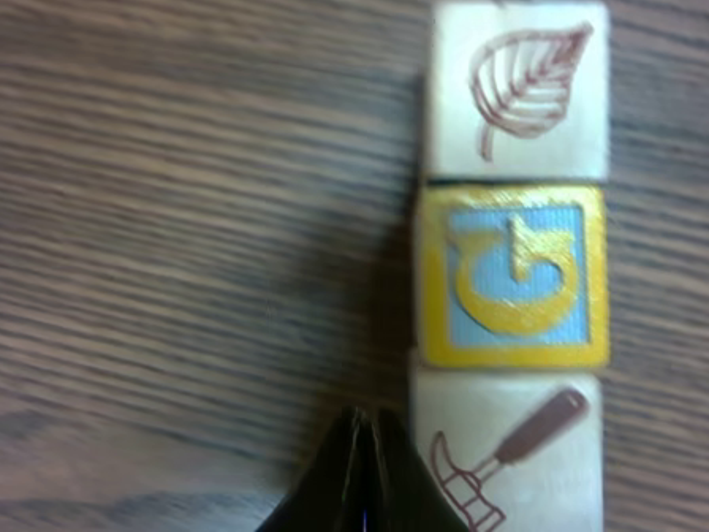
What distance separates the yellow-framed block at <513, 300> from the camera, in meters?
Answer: approximately 0.084 meters
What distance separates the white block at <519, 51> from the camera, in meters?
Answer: approximately 0.085 meters
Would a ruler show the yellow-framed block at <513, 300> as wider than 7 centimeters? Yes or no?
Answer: no
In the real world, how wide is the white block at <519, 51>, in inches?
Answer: approximately 1.2 inches
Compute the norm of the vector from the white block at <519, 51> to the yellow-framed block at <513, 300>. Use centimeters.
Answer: approximately 4.1 centimeters
